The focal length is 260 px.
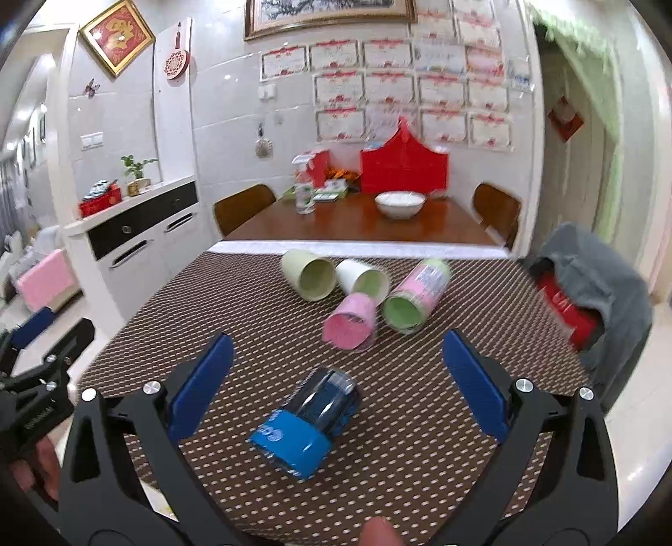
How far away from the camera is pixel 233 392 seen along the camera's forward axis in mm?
289

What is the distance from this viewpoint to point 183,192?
4.637 ft

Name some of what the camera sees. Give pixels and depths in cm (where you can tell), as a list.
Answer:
- white cup (363,279): 41.8 cm
- grey jacket (588,294)
- pink-and-green cup (414,296): 35.3 cm
- pink cup (350,321): 35.7 cm
- brown polka-dot tablecloth (420,420): 24.4 cm
- pale green cup (308,275)

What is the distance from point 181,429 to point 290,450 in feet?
0.50

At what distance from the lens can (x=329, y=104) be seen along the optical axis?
3.977 ft

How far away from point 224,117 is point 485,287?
63.37 inches

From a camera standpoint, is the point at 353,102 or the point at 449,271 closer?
the point at 449,271

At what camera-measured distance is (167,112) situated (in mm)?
1299

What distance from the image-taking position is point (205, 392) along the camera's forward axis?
0.264 ft

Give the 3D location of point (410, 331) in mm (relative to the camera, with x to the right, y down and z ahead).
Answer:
(109, 106, 368)

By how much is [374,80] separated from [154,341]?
141.9 centimetres

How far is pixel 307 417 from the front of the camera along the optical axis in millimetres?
200

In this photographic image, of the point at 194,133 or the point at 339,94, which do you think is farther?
the point at 194,133

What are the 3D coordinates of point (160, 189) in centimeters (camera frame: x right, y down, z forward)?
(-101.6, -40.8, 119.7)

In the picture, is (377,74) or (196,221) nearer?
(377,74)

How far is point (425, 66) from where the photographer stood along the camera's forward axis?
1022mm

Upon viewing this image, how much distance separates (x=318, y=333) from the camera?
390 millimetres

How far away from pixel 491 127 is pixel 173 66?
201.1 cm
